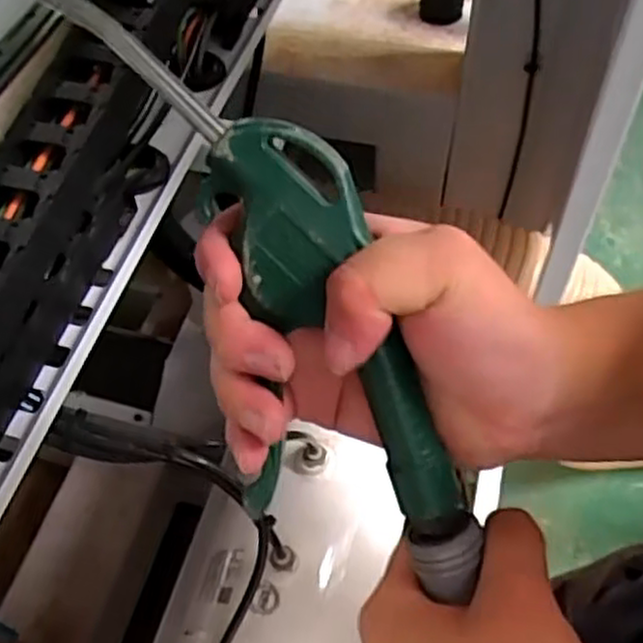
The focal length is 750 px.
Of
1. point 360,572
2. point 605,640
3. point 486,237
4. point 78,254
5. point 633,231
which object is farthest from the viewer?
point 633,231

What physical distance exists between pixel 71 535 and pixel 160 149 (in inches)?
25.22

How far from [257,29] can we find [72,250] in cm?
37.3

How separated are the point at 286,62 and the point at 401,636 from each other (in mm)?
813

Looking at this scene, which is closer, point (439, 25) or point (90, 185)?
point (90, 185)

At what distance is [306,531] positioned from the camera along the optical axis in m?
0.645

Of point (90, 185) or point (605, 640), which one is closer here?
point (605, 640)

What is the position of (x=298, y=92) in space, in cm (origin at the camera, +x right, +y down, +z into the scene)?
(-2.9, -29.2, 93.8)

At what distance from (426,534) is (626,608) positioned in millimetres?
327

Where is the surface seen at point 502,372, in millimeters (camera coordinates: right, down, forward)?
(57, 16, 239)

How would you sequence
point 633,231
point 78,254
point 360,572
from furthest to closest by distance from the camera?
point 633,231
point 360,572
point 78,254

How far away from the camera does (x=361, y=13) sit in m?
1.013

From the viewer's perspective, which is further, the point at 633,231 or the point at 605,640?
the point at 633,231

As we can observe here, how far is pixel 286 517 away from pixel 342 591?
0.075 m

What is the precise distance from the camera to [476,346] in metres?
0.236

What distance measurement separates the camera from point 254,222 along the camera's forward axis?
0.807ft

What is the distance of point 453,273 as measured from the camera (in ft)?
0.756

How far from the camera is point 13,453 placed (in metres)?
0.524

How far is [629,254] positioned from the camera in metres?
1.543

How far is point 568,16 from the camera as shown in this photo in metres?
0.891

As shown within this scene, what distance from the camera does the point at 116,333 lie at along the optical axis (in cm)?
118.6

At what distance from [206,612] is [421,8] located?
80.4 centimetres

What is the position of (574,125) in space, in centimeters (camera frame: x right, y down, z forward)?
(34.1, -26.6, 101.3)
